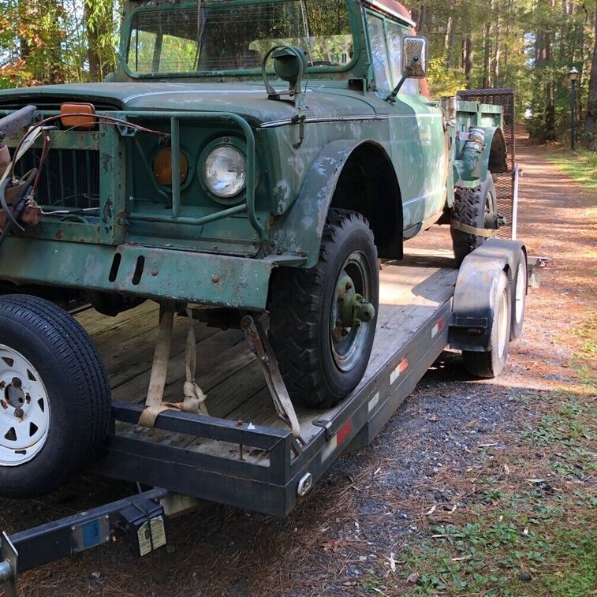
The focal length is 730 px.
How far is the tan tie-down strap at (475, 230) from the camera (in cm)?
592.2
